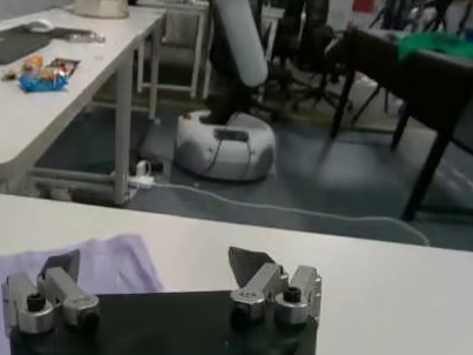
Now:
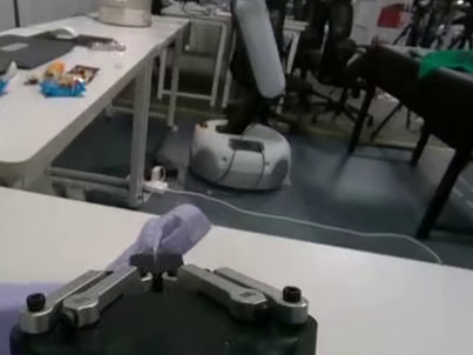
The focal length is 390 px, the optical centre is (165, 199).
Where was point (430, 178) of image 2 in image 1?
[411, 160]
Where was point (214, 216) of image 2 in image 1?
[202, 209]
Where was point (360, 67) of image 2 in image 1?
[339, 53]
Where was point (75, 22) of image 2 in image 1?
[50, 15]
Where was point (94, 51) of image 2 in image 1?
[72, 43]
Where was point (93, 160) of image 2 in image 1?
[75, 157]
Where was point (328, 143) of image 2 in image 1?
[310, 130]
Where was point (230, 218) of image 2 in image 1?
[219, 210]
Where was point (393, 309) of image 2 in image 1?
[420, 303]
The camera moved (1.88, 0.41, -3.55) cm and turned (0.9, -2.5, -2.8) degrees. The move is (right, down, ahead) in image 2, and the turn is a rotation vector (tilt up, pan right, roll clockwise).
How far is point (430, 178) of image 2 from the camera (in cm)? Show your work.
Match in image 1: (411, 160)
Lens distortion: small
Corrected for the turn = (411, 160) rotated by (-0.9, 2.5, 2.8) degrees = (437, 178)
Disparity in x = 437 - 430 = 7 px, too small to triangulate
Depth by eye: about 259.7 cm
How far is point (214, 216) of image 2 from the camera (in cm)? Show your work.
Match in image 1: (202, 209)
Lens distortion: small
Corrected for the turn = (202, 209) rotated by (-0.9, 2.5, 2.8) degrees = (219, 217)
Disparity in x = 219 - 214 = 5 px, too small to triangulate
Depth by eye: about 194.0 cm
